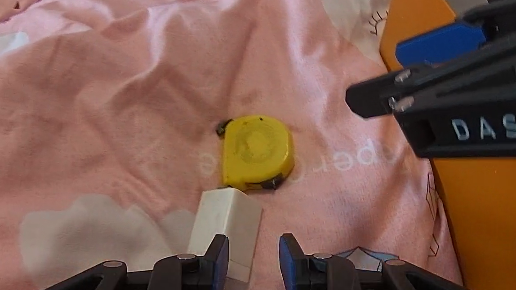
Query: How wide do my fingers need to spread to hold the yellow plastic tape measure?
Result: Roughly 5.0 cm.
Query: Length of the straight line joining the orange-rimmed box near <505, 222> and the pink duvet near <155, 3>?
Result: Roughly 32.8 cm.
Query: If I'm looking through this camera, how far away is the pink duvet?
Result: Roughly 28.0 cm.
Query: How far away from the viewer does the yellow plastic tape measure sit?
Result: Roughly 23.3 cm.
